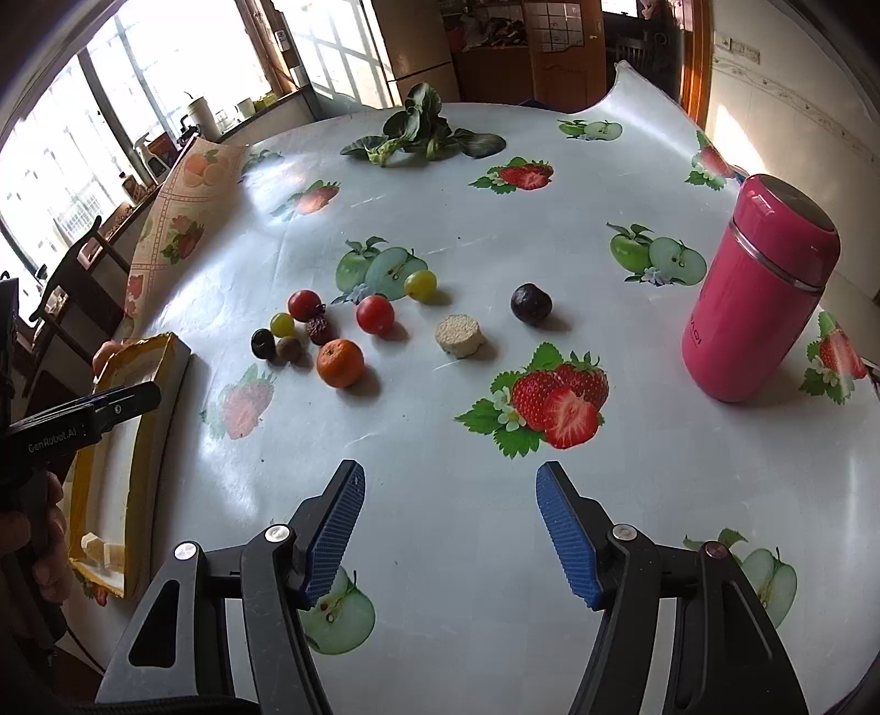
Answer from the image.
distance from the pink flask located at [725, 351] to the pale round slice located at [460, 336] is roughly 16.8 cm
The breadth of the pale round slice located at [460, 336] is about 3.2 cm.
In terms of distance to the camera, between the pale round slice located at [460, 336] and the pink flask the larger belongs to the pale round slice.
